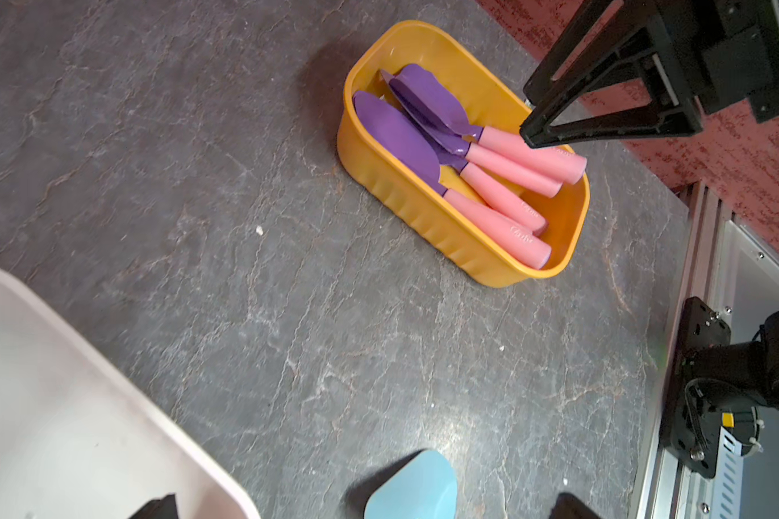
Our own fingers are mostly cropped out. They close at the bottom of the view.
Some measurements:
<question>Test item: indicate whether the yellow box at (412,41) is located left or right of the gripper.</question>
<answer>right</answer>
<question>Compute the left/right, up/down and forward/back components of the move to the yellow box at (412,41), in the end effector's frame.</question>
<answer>5.1 cm to the right, 12.8 cm up, 37.8 cm forward</answer>
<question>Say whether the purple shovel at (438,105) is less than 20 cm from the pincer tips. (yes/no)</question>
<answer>No</answer>
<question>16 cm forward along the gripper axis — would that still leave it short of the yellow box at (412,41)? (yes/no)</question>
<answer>Yes</answer>
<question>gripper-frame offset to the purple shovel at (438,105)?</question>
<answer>8.1 cm to the right, 7.5 cm up, 37.3 cm forward</answer>
